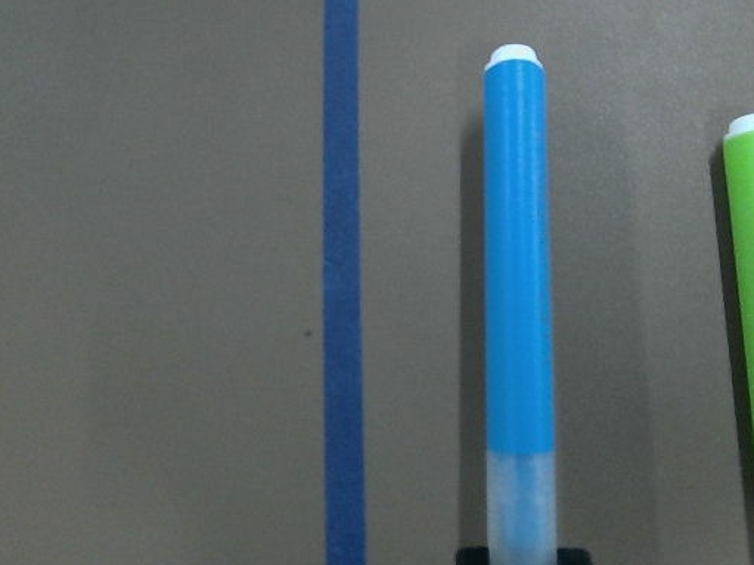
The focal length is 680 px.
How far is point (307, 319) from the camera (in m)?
0.179
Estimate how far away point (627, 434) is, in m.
0.171
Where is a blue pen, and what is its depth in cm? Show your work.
Location: (520, 403)
Edges: (487, 309), (549, 308)
Size in pixels = √((549 − 487)² + (309 − 308)²) = 62 px
Actual size ≈ 1.4 cm
Distance from the camera = focal length × actual size / size in pixels = 680 × 1.4 / 62 = 15.4 cm
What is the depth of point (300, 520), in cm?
16.9
